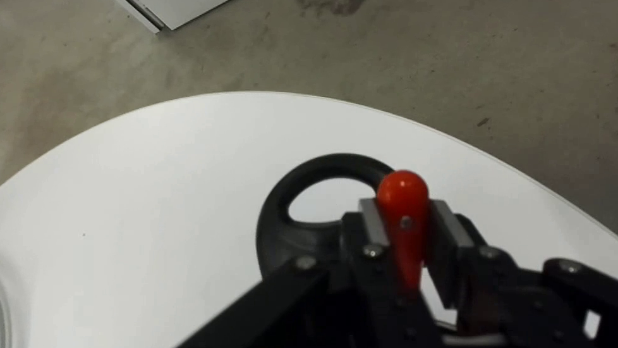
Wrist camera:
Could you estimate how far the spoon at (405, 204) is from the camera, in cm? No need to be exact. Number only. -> 16
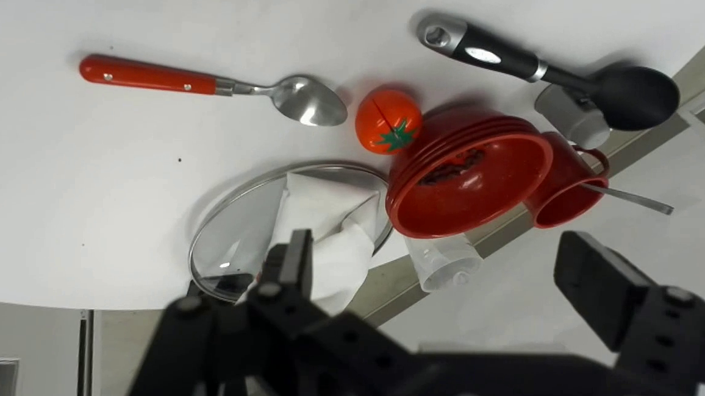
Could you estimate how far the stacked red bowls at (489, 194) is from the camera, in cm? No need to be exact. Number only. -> 49
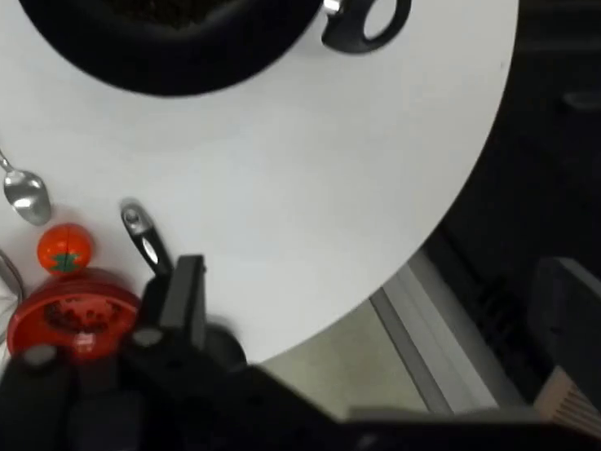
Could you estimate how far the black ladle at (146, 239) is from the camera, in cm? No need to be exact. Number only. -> 67
